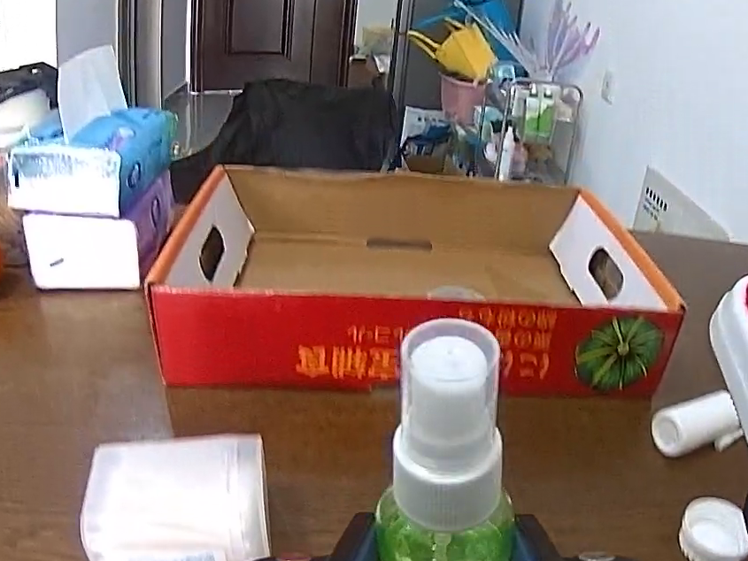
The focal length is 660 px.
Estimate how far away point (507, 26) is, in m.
2.379
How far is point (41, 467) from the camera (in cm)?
31.4
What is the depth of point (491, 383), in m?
0.113
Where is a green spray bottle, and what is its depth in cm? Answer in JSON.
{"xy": [443, 513], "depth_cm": 12.1}
